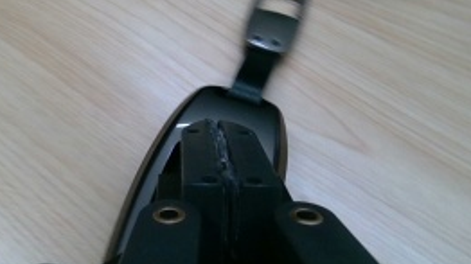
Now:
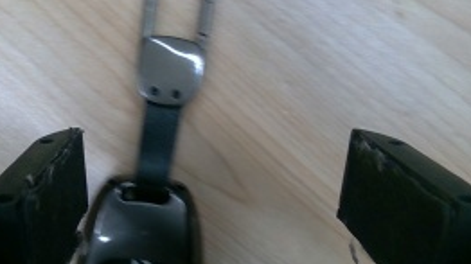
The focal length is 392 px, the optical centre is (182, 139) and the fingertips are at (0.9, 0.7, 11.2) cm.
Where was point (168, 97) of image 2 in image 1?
[269, 44]
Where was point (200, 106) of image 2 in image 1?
[300, 72]
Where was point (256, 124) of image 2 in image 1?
[355, 85]
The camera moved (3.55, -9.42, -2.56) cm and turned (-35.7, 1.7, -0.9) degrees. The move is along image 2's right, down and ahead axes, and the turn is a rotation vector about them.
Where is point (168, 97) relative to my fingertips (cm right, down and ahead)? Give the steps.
In image 1: (269, 44)
Lens distortion: small
Without the rotation = (269, 44) rotated by (35.7, -1.7, 0.9) degrees = (300, -312)
Shift in y = -312 − 97 = -409 px
Pixels from centre = -312 − 139 = -451 px
Depth = (focal length × move down − pixels from centre × move ahead) / shift = (392 × (-9.42) − (-451) × (-2.56)) / (-409) = (-3692.64 − 1154.56) / (-409) = -4847.2 / (-409) = 11.9 cm
Right of the camera = (x − centre x) × depth / focal length = (168 − 182) × 11.9 / 392 = -0.4 cm
Down from the camera = (y − centre y) × depth / focal length = (97 − 139) × 11.9 / 392 = -1.3 cm
From the fingertips = (right, down, depth) − fingertips = (-0.4, -1.3, 11.9) − (0.9, 0.7, 11.2) = (-1.3, -2.0, 0.7) cm
Between the fingers? maybe
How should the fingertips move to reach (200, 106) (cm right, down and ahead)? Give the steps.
In image 1: (300, 72)
Lens distortion: small
Without the rotation = (300, 72) rotated by (35.7, -1.7, 0.9) degrees = (335, -252)
Shift in y = -252 − 106 = -358 px
Pixels from centre = -252 − 139 = -391 px
Depth = (focal length × move down − pixels from centre × move ahead) / shift = (392 × (-9.42) − (-391) × (-2.56)) / (-358) = (-3692.64 − 1000.96) / (-358) = -4693.6 / (-358) = 13.1 cm
Right of the camera = (x − centre x) × depth / focal length = (200 − 182) × 13.1 / 392 = 0.6 cm
Down from the camera = (y − centre y) × depth / focal length = (106 − 139) × 13.1 / 392 = -1.1 cm
From the fingertips = (right, down, depth) − fingertips = (0.6, -1.1, 13.1) − (0.9, 0.7, 11.2) = (-0.3, -1.8, 1.9) cm
Between the fingers? no
